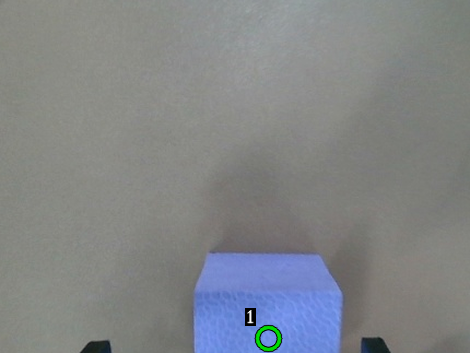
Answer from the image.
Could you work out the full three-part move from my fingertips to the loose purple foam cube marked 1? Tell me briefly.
Looks like 12 millimetres to the right, 3 millimetres up and 1 millimetre forward.
